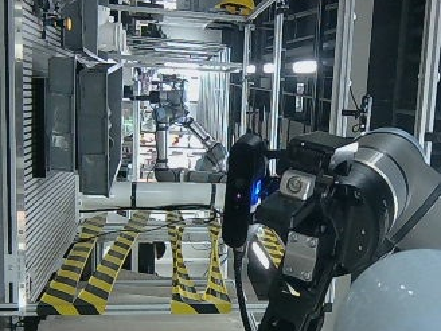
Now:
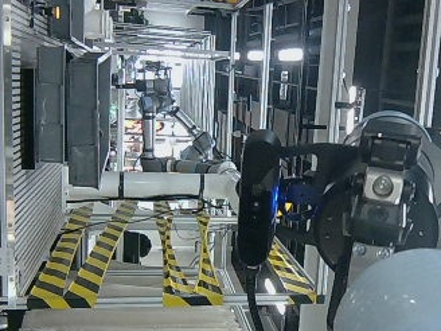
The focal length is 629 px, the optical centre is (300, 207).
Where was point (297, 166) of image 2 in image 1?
moved
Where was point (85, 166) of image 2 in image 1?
[95, 174]
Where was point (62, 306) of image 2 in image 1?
[71, 312]
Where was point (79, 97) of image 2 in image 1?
[90, 107]
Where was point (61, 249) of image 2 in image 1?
[72, 257]
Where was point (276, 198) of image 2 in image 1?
moved
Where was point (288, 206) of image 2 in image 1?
moved
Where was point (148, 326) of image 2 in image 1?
out of view
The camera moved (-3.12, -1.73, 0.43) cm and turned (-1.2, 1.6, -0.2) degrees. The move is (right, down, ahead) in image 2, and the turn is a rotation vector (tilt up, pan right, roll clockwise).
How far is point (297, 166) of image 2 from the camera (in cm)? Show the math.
In image 1: it moved, so can't triangulate
Depth by eye ~ 37.5 cm
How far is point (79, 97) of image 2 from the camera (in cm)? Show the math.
In image 1: (90, 107)
Lens distortion: small
With the camera's turn undone = (90, 107) rotated by (1.2, -1.6, 0.2) degrees = (70, 92)
Disparity in x = 70 - 79 = -9 px, too small to triangulate
Depth by eye ~ 189.4 cm
